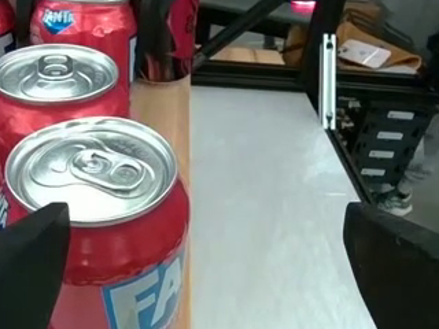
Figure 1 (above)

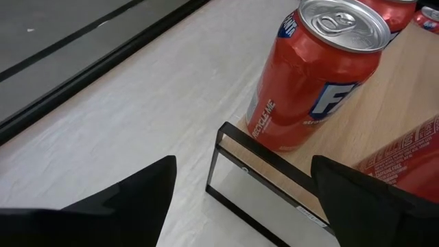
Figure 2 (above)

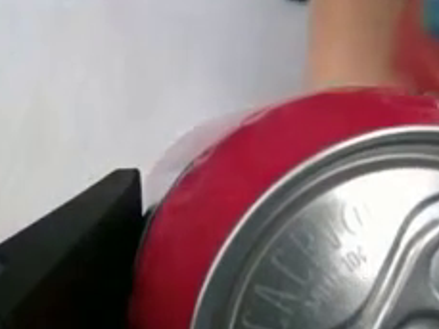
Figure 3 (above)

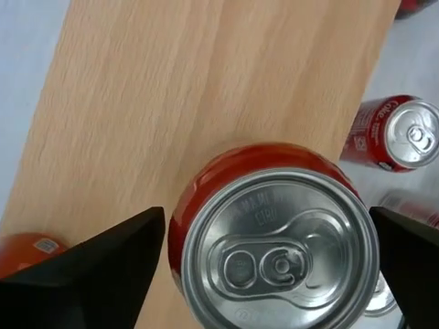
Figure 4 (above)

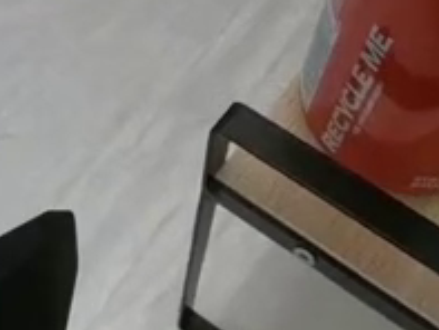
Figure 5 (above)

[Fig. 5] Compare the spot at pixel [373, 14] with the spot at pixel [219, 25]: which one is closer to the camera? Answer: spot at pixel [373, 14]
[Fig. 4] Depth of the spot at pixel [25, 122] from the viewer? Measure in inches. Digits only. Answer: 13.0
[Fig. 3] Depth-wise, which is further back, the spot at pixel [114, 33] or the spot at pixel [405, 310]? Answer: spot at pixel [114, 33]
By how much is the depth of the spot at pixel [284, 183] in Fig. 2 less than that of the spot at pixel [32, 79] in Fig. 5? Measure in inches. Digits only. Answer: 7.6
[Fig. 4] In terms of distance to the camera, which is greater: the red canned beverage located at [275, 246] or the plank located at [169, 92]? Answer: plank
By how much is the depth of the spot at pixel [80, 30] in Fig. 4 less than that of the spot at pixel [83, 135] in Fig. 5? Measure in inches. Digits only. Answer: 7.7
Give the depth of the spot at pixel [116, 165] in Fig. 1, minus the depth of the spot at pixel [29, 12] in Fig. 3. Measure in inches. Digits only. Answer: -13.0
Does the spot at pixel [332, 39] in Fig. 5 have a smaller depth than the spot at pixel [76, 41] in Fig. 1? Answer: yes
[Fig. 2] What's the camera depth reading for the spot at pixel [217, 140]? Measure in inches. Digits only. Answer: 8.1
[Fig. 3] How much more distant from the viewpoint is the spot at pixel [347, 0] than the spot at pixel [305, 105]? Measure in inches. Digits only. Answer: 9.1
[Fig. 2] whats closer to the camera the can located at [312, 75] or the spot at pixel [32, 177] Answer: can located at [312, 75]
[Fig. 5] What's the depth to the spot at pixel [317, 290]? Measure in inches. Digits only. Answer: 13.8
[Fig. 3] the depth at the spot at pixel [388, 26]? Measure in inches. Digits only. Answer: 12.2
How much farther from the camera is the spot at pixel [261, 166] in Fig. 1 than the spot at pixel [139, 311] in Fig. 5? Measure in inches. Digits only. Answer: 10.6
